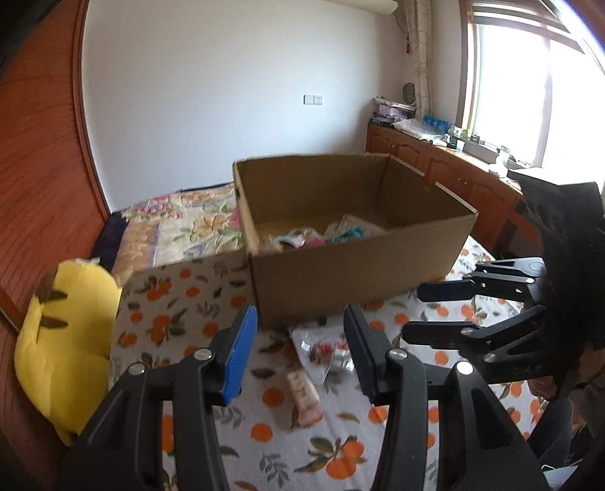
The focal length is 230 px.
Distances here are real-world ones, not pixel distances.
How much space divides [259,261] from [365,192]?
34.4 centimetres

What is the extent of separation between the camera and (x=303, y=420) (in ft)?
0.576

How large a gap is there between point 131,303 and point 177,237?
1.940 feet

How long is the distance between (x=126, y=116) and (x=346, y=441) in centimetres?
212.4

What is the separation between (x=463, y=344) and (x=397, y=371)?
81 millimetres

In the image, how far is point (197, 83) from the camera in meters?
1.287

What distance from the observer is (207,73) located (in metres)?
1.264

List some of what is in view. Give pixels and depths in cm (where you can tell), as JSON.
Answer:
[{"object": "window", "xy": [529, 83]}, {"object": "cardboard box", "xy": [356, 264], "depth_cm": 21.8}, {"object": "small tan wrapped bar", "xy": [304, 393], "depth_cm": 18.8}, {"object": "white snack packet", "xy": [325, 349], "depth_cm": 22.5}, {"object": "orange-print bedsheet", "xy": [182, 325], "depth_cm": 25.3}, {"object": "yellow plush", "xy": [64, 348]}]

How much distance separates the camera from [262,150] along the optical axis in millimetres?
1841

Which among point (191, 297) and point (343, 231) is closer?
point (191, 297)

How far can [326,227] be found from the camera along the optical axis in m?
0.421

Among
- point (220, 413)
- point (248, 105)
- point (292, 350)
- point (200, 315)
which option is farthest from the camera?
point (248, 105)

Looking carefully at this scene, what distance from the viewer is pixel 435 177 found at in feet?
4.691

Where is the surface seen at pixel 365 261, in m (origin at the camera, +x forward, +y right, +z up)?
(0.220, 0.063, -0.011)

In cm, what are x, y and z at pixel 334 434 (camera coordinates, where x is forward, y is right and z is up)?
(16.6, 3.2, -17.2)

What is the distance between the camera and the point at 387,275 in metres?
0.253

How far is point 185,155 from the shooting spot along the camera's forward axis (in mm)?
1615

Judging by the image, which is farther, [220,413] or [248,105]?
[248,105]
